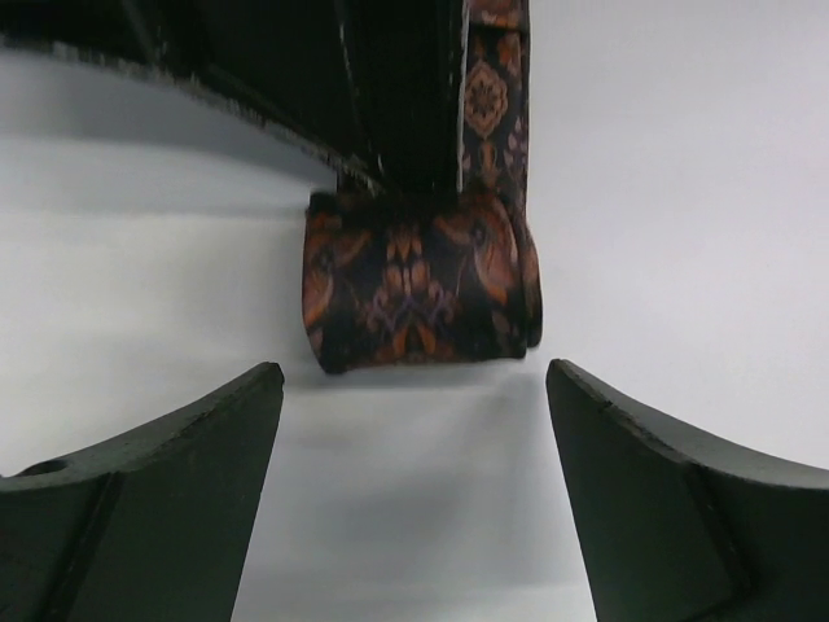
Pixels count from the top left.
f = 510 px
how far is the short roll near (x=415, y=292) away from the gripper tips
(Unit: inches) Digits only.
1.6

